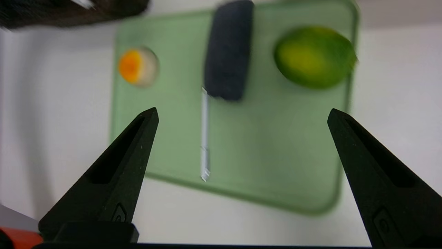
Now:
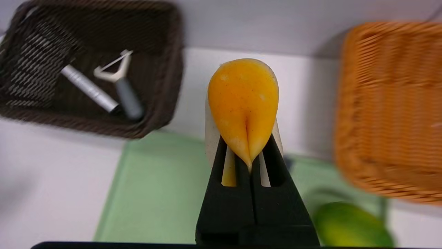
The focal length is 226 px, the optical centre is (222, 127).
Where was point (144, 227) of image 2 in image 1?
[146, 100]
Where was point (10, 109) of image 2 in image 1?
[19, 19]
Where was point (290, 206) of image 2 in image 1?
on the gripper
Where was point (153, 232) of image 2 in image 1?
[154, 103]
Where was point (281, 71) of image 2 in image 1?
out of view
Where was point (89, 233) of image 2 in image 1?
[110, 114]
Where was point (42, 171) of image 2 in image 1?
[68, 76]
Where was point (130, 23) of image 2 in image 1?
out of view
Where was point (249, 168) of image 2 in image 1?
on the gripper
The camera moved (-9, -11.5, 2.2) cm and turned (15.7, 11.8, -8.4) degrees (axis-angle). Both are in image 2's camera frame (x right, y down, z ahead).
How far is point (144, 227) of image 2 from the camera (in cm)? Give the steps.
Match in image 1: (146, 100)
Lens distortion: small
Corrected for the turn = (146, 100) rotated by (-15.7, -11.8, 8.4) degrees = (90, 147)
Shift in y = 147 - 227 = -80 px
Pixels from centre = 147 - 127 = 20 px
Depth = (focal length · move down - pixels from centre · move ahead) / shift = (226 · (-11.5) - 20 · 2.2) / (-80) = (-2599 - 44) / (-80) = -2643 / (-80) = 33.0 cm
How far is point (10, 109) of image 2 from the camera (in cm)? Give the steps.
Match in image 1: (19, 19)
Lens distortion: small
Corrected for the turn = (19, 19) rotated by (-15.7, -11.8, 8.4) degrees = (-34, 39)
Shift in y = 39 - 109 = -70 px
Pixels from centre = 39 - 127 = -88 px
Depth = (focal length · move down - pixels from centre · move ahead) / shift = (226 · (-11.5) - (-88) · 2.2) / (-70) = (-2599 - (-193.6)) / (-70) = -2405.4 / (-70) = 34.4 cm
